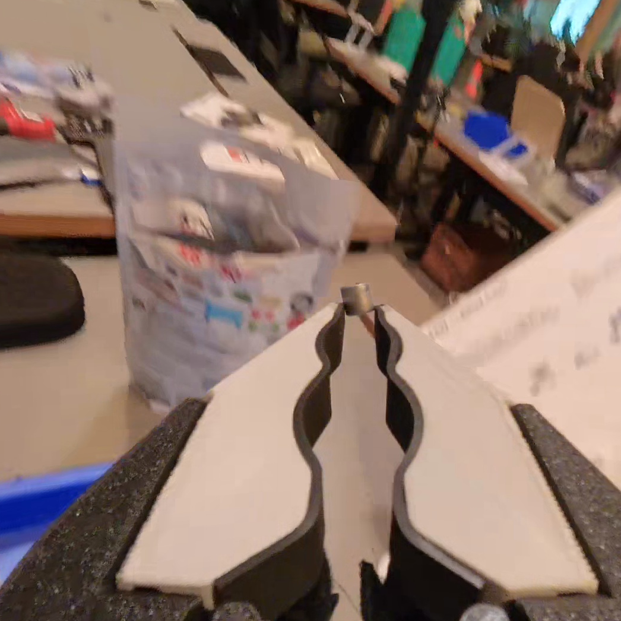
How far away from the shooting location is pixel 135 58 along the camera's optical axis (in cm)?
125.3

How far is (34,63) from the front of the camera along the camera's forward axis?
3.469 ft

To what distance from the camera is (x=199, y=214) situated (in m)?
0.439

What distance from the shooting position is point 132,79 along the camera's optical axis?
1143 mm

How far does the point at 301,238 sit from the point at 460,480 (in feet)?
1.204

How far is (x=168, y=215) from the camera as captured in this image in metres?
0.440

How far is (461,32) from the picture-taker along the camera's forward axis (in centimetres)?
302.6

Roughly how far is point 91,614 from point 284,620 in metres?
0.405

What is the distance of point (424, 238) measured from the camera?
2912 mm

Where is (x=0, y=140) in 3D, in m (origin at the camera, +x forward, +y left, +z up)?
(0.786, 0.441, 0.241)

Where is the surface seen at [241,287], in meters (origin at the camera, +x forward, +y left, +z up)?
(0.431, 0.055, 0.018)

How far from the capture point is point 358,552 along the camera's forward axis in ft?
1.534

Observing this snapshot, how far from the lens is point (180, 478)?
0.078 m

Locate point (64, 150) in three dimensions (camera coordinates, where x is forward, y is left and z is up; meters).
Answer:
(0.788, 0.356, 0.231)
